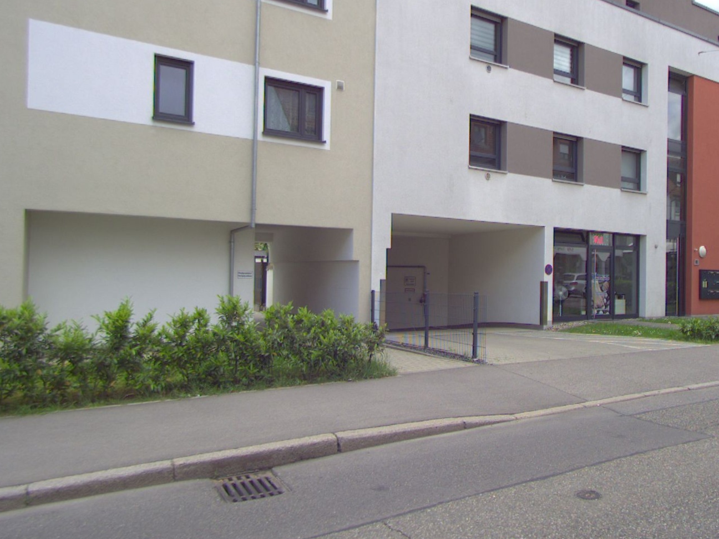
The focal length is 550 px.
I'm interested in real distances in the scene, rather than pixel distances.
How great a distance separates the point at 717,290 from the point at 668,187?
4141mm

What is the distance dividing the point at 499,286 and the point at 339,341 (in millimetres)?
10922

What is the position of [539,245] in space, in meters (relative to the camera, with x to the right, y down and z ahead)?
(5.17, -0.66, 15.35)

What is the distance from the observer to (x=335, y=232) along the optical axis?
1350cm

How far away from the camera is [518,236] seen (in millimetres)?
16212

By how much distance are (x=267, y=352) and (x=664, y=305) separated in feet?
58.2

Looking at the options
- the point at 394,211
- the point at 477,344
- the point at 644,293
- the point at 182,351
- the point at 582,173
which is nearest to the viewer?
the point at 182,351

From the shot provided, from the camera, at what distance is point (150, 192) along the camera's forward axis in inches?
422

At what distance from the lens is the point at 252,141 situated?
37.7 ft

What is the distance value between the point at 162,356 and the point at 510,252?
40.5ft

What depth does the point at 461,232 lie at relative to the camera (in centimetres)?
1903

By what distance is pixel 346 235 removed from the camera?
1285cm

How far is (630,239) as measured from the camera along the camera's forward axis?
18490mm

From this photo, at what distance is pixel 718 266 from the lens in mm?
19308

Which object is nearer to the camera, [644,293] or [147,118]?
[147,118]

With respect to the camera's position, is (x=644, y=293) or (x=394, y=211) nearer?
(x=394, y=211)

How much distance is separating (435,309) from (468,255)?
2633 mm

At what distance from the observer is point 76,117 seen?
10184 mm

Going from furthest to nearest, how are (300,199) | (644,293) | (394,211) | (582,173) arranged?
(644,293)
(582,173)
(394,211)
(300,199)

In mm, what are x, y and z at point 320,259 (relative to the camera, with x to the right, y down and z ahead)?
(-1048, -271, 15005)

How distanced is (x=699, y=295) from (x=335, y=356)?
1699cm

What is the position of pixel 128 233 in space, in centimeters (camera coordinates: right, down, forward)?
(-480, -73, 1176)

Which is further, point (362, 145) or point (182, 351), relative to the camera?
point (362, 145)
